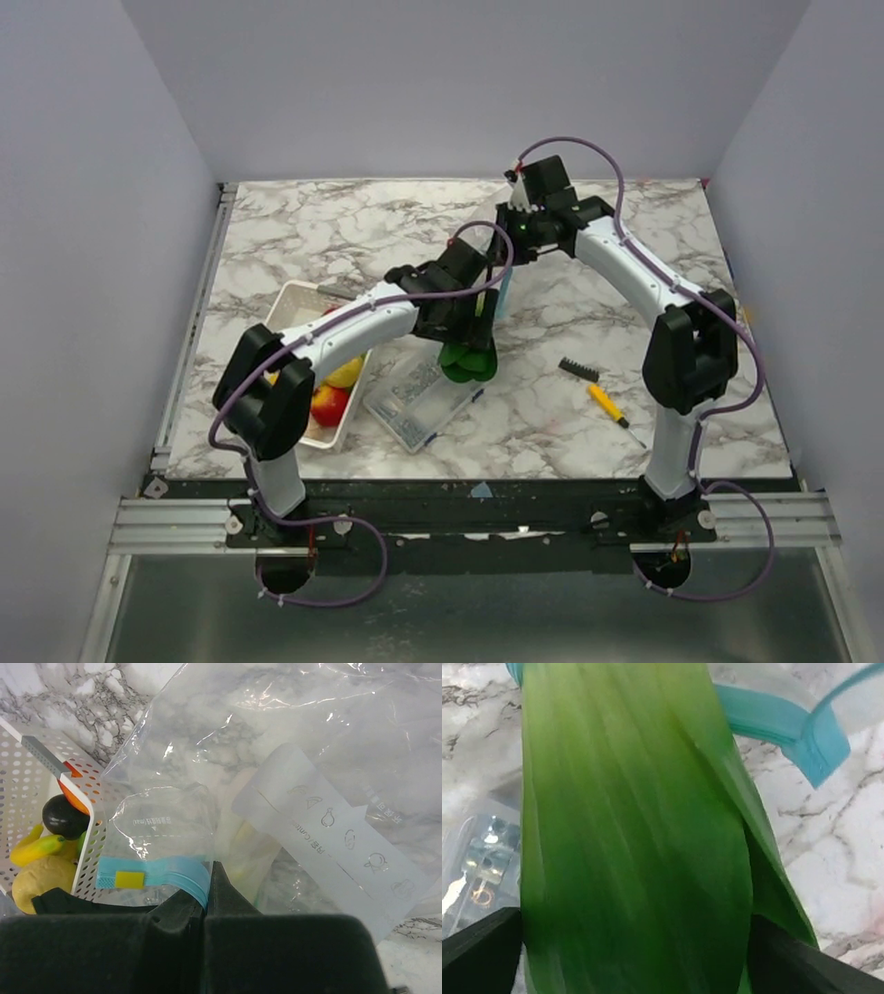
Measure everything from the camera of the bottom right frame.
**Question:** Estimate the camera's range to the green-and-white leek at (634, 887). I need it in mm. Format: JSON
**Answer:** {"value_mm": 115}

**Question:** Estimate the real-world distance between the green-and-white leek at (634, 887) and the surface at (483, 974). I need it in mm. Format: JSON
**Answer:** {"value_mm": 43}

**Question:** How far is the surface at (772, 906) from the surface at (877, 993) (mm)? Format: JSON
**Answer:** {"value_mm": 53}

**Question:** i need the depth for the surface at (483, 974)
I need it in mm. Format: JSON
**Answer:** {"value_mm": 88}

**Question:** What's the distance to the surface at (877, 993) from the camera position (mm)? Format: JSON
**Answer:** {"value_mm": 79}

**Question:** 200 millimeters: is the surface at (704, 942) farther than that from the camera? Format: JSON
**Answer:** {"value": false}

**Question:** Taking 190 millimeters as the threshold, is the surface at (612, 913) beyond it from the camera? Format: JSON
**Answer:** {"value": false}

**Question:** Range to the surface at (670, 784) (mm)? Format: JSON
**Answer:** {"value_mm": 113}

